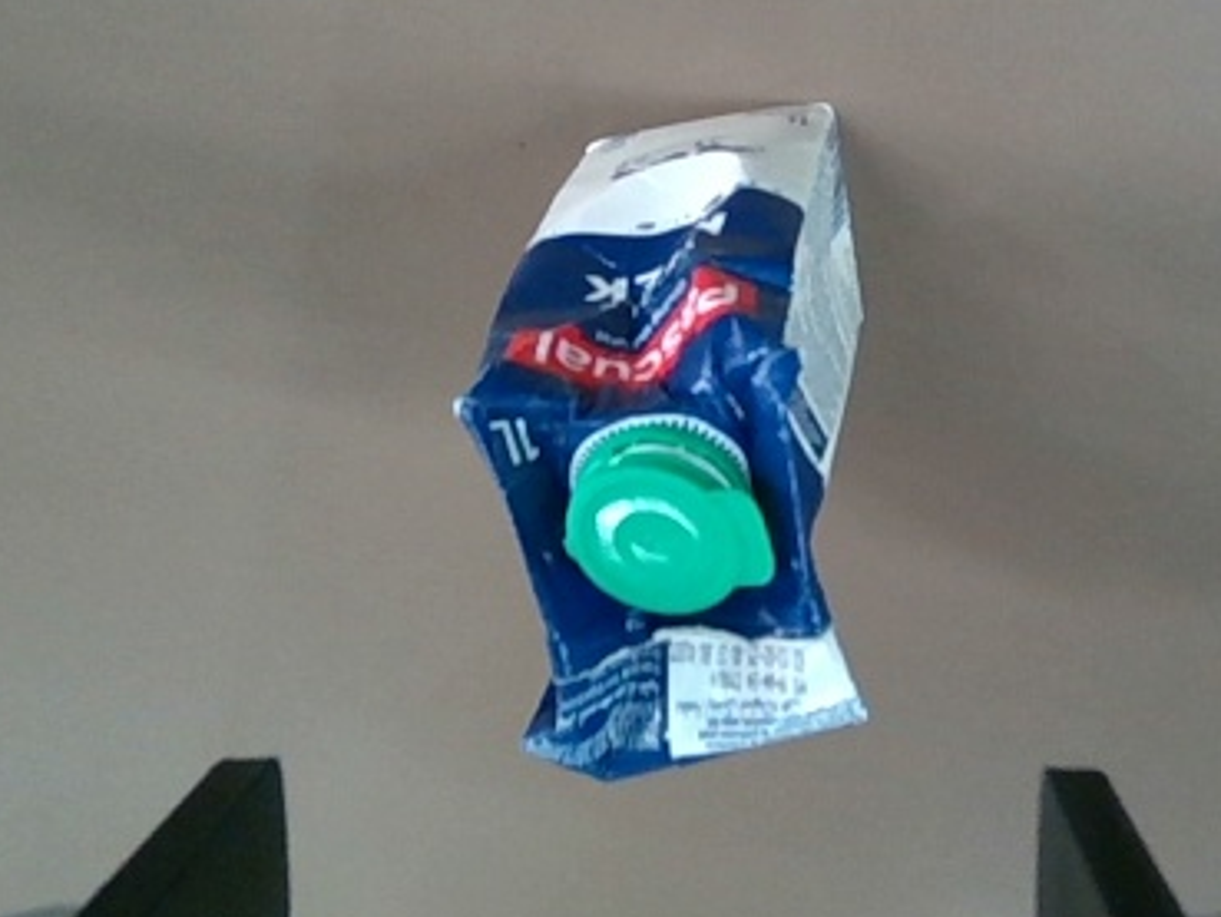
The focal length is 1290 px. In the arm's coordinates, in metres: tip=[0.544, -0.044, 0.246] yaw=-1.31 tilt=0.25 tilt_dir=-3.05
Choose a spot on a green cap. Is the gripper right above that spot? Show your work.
Green cap: at (666, 528)
Going straight down, the gripper lands at: (703, 588)
Gap right in the image ≈ -0.005 m
Gap up in the image ≈ 0.011 m
Image right, in the arm's axes = (cos(yaw), sin(yaw)) = (cos(-1.31), sin(-1.31)) = (0.258, -0.966)
Image up, in the arm's axes = (-sin(yaw), cos(yaw)) = (0.966, 0.258)
Move = gap right · image right + gap up · image up = -0.005 · (0.258, -0.966) + 0.011 · (0.966, 0.258) = (0.009, 0.008) m
Target = tip + move = (0.544, -0.044) + (0.009, 0.008) = (0.553, -0.036) m
Length of the move = √(0.009² + 0.008²) = 0.012 m
Lined up (within 0.02 m)? 0.012 < 0.02, so yes
